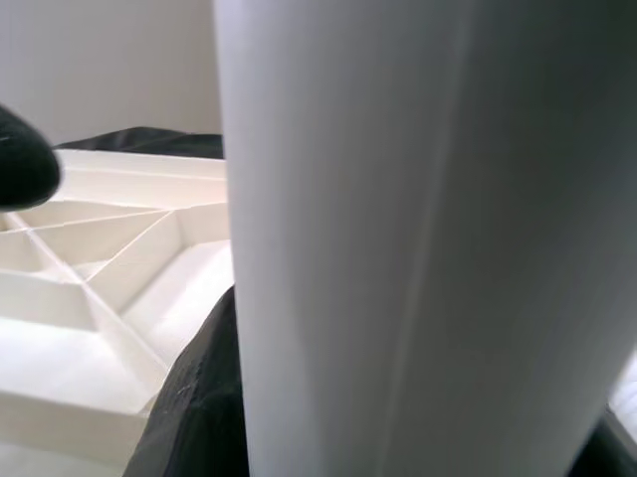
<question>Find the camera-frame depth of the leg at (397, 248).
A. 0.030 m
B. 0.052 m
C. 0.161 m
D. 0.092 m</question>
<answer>B. 0.052 m</answer>
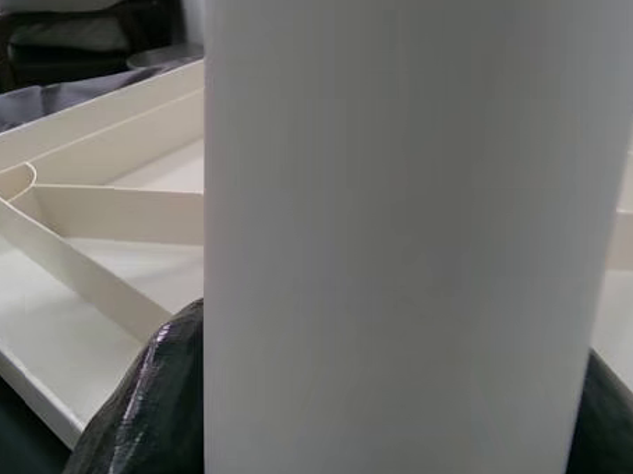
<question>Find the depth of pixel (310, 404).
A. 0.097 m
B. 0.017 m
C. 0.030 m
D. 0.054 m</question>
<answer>D. 0.054 m</answer>
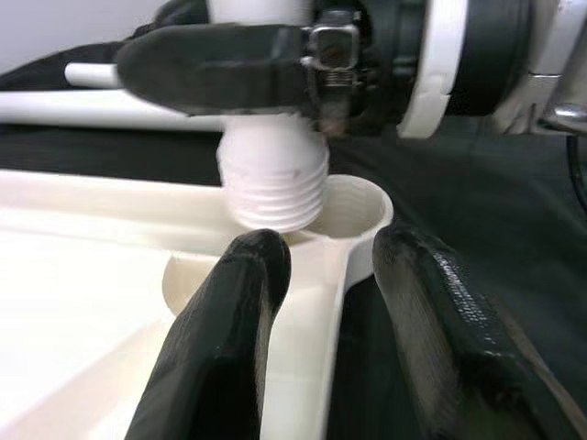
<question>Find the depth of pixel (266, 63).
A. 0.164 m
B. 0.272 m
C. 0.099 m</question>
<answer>C. 0.099 m</answer>
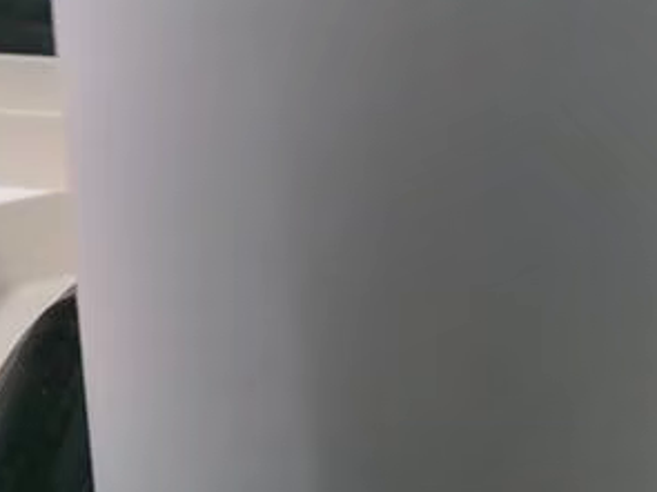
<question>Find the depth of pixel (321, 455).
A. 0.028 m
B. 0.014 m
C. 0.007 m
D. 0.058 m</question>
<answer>D. 0.058 m</answer>
